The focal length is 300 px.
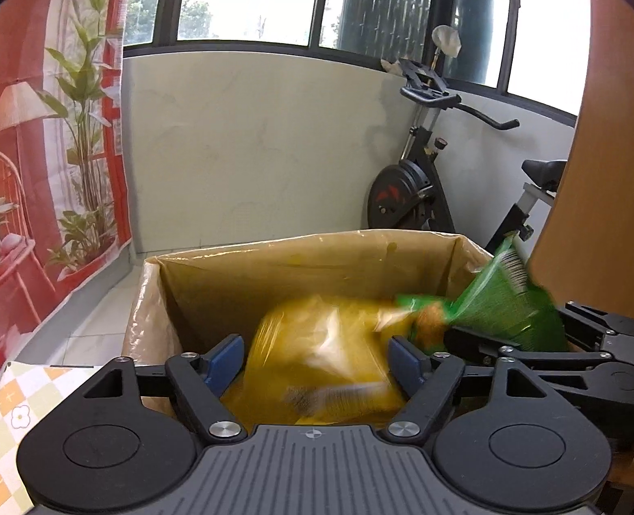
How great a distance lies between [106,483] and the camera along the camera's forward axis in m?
0.034

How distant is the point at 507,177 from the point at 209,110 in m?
1.260

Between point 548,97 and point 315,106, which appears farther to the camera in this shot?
point 315,106

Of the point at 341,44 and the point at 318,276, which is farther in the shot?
the point at 341,44

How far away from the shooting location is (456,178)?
1.276 m

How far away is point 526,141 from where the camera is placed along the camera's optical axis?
87.3 centimetres

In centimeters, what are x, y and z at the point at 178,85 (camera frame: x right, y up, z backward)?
(-58.4, 73.5, -103.3)

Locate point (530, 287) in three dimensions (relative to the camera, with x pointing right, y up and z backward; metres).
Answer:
(0.132, -0.017, -0.152)

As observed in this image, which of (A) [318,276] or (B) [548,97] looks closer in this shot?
(A) [318,276]

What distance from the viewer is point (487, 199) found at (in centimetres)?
110.7

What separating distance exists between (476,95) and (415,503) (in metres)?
1.468

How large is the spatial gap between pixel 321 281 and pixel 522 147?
1.106 meters

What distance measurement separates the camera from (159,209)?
4.212 ft

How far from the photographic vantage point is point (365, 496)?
0.129ft

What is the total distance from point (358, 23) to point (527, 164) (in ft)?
3.820

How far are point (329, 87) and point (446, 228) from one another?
0.824 metres

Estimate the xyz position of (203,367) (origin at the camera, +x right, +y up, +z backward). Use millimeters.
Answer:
(-41, -39, -98)

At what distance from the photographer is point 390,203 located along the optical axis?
135.1 cm

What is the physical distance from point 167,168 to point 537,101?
1.652 meters

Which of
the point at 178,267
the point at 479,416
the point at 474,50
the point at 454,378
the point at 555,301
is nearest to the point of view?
the point at 479,416

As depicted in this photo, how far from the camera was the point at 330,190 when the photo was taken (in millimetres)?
1542

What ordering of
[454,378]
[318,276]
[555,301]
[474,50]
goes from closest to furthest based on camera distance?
[454,378] < [318,276] < [555,301] < [474,50]

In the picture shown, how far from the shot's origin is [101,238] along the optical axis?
903mm
